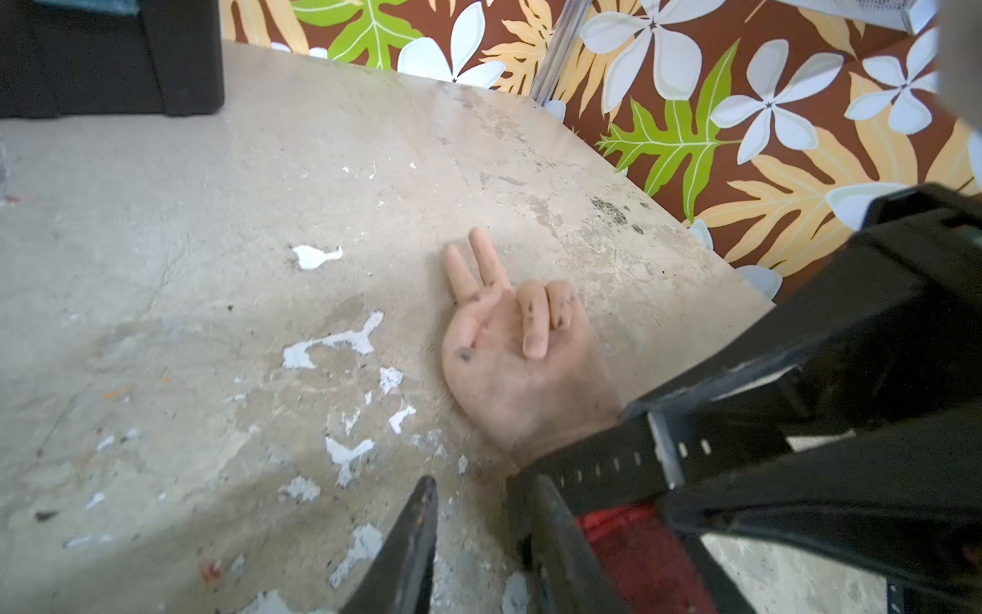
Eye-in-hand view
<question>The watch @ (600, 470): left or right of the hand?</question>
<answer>Right</answer>
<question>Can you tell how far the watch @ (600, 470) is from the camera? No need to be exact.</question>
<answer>11 centimeters</answer>
